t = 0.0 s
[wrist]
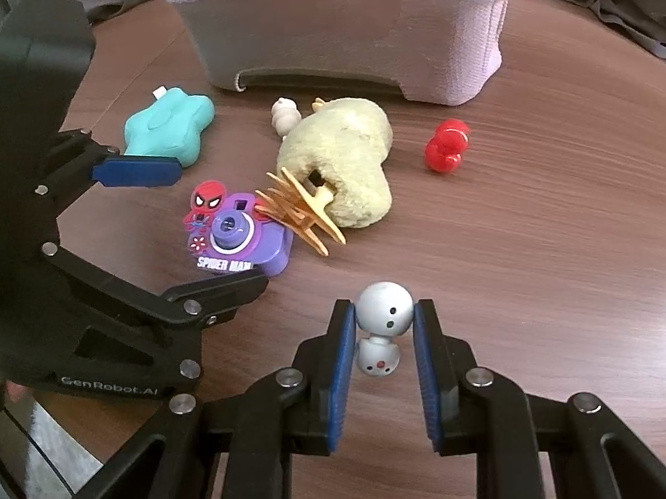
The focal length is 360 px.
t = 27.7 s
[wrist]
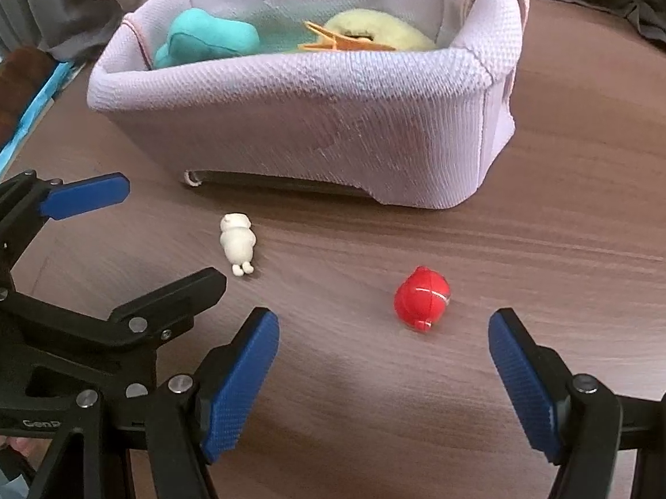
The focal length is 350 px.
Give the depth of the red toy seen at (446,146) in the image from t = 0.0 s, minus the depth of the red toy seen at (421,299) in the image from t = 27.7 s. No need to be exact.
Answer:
5 cm
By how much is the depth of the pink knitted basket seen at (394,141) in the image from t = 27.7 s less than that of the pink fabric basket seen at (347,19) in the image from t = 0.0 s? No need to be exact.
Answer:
5 cm
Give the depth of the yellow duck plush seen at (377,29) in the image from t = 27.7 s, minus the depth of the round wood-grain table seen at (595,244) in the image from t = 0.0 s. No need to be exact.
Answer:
-4 cm
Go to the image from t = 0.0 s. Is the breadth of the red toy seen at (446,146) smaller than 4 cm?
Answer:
Yes
